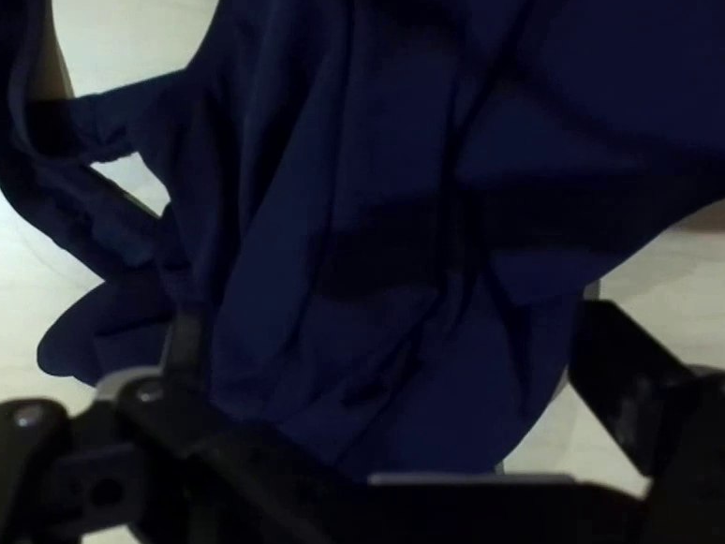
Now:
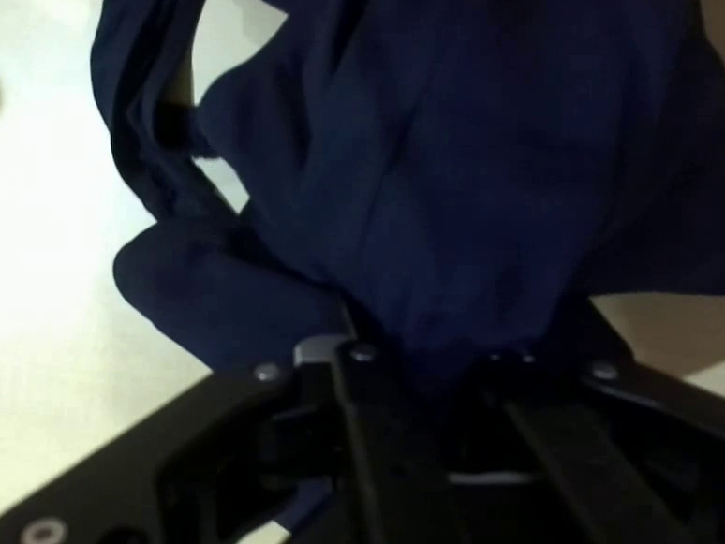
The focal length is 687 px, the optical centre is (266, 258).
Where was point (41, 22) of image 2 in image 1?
out of view
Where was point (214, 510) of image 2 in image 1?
on the gripper
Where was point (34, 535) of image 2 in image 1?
on the gripper
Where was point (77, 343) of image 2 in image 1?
out of view
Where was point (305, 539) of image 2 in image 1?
on the gripper
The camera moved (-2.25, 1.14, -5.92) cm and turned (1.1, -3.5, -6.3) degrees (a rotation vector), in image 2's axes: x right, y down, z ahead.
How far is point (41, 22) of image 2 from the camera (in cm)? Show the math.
Match in image 1: out of view, so can't triangulate
Depth by eye ~ 33.6 cm
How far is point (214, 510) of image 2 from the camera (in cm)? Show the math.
Match in image 1: it moves with the camera, so can't triangulate
Depth by eye ~ 11.4 cm
